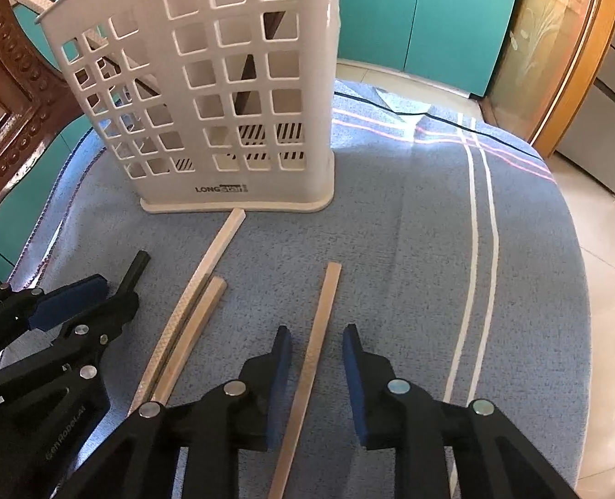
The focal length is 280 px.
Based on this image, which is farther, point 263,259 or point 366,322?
point 263,259

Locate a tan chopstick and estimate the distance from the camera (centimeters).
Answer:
[316,343], 12.4 centimeters

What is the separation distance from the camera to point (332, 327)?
0.129 m

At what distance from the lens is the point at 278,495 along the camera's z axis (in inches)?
3.44

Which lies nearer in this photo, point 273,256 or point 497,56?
point 273,256

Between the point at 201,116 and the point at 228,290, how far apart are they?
8.9 centimetres

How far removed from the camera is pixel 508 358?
111 millimetres

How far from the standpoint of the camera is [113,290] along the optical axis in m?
0.143

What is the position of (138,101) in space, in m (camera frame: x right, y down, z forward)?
(-0.080, -0.071, 0.103)

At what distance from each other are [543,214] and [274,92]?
0.198 metres

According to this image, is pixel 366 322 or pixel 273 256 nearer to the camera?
pixel 366 322

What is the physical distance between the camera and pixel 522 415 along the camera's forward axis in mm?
94

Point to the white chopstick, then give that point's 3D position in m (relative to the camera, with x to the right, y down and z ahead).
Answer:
(201, 273), at (-0.056, 0.013, 0.143)

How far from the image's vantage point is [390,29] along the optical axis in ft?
3.171

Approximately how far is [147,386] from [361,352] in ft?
0.348

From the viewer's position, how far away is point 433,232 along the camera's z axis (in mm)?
151

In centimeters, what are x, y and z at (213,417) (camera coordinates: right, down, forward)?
(-2.6, 4.5, 6.3)

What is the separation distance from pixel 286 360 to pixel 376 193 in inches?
4.48

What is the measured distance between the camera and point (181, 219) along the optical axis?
0.169 m
